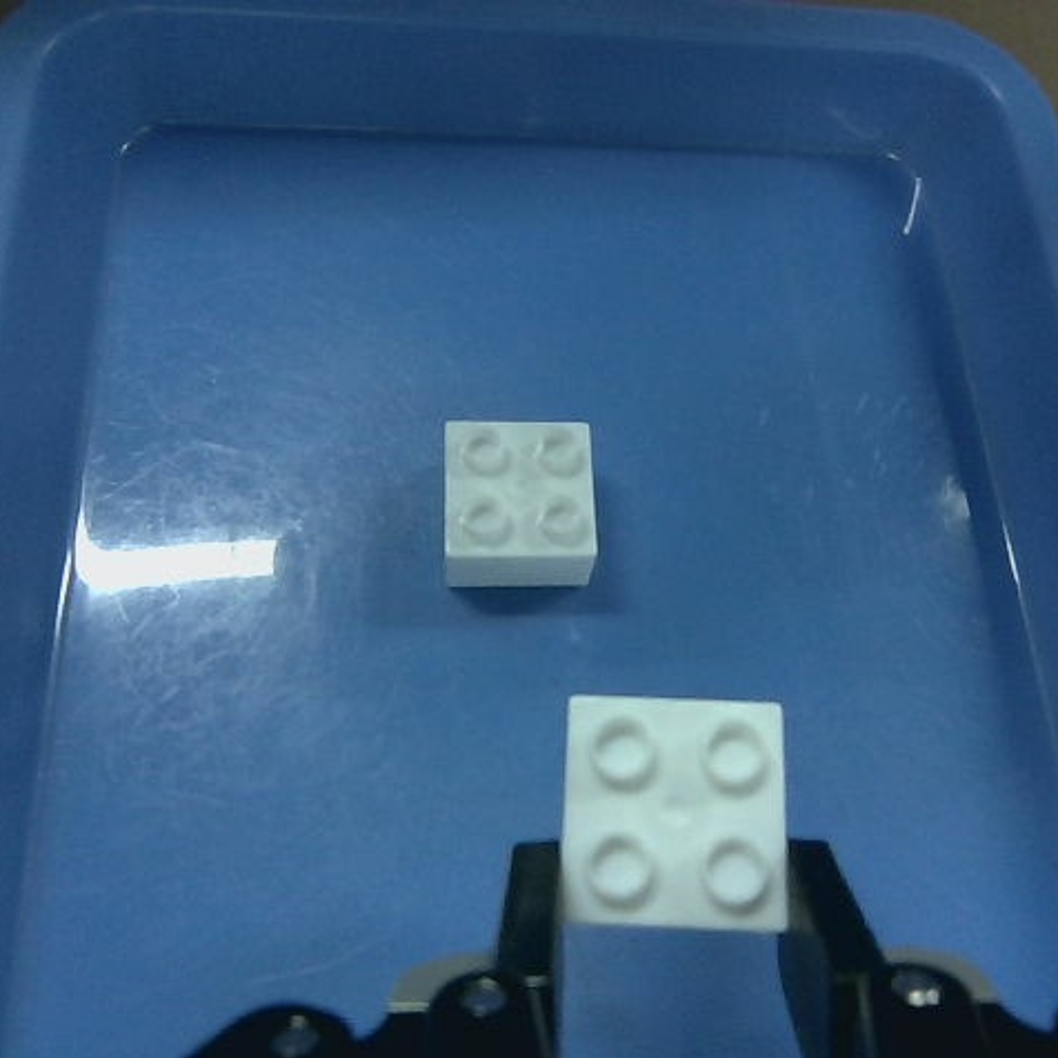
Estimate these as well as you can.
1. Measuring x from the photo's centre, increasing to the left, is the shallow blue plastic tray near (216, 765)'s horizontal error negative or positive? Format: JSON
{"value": "positive"}
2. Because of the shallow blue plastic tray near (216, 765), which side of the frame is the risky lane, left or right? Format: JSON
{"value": "left"}
